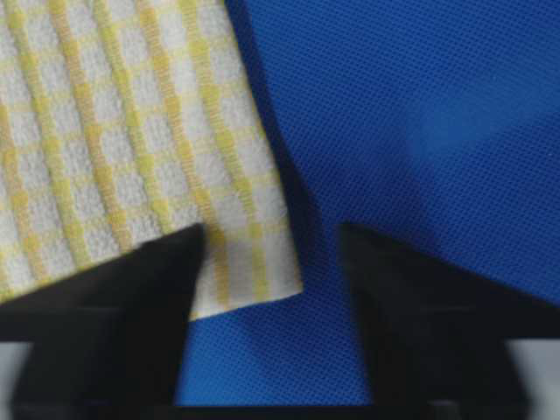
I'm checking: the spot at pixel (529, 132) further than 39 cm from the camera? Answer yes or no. no
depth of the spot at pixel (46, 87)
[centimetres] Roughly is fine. 17 cm
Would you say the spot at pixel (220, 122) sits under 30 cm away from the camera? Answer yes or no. yes
